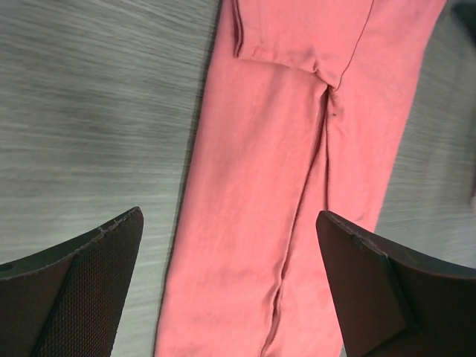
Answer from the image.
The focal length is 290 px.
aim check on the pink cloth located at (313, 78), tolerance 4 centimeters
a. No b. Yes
a.
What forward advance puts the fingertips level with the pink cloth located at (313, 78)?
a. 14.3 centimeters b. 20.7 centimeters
a.
